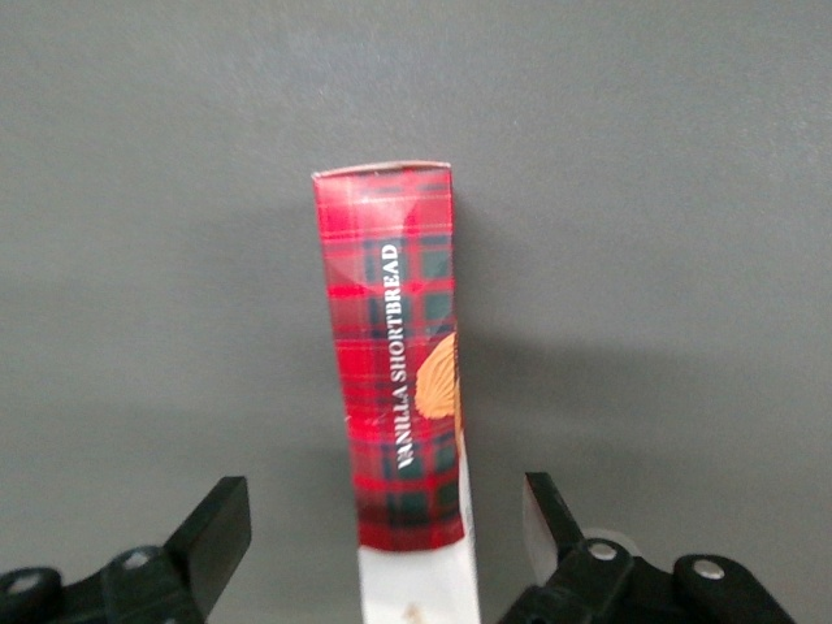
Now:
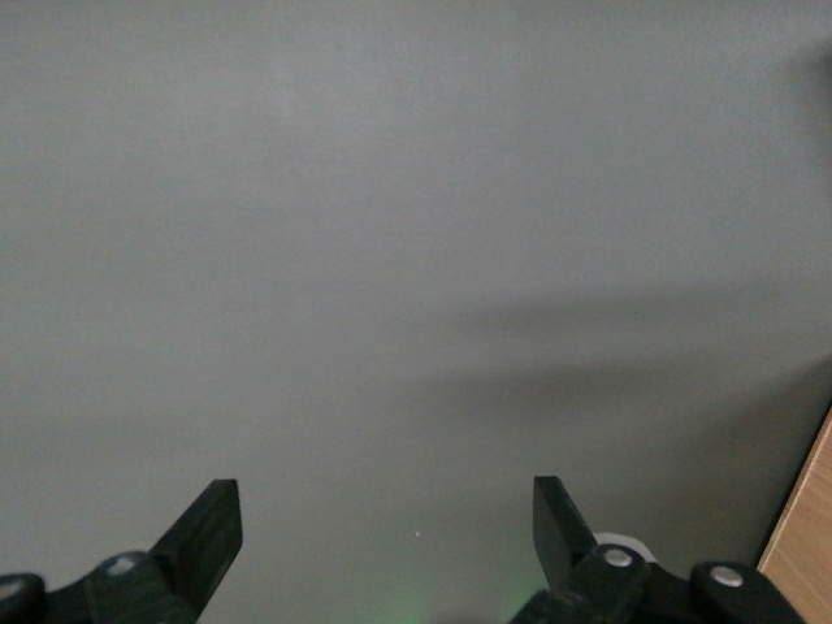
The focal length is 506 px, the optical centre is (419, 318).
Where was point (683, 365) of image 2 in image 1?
out of view
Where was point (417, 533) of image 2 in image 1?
out of view
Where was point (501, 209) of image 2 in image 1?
[672, 215]
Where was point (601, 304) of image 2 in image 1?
[804, 438]
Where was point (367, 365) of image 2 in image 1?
[334, 457]
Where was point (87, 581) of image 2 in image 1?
on the gripper
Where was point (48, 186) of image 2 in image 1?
out of view
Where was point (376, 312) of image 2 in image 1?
hidden
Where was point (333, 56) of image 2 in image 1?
out of view
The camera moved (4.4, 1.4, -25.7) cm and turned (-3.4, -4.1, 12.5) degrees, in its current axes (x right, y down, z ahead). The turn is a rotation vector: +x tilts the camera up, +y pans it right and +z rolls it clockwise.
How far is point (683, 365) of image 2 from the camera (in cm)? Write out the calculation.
Same point in image 1: out of view, so can't triangulate
Depth by eye ≈ 51.9 cm
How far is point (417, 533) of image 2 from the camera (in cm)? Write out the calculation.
Same point in image 1: out of view, so can't triangulate
Depth by eye ≈ 58.4 cm
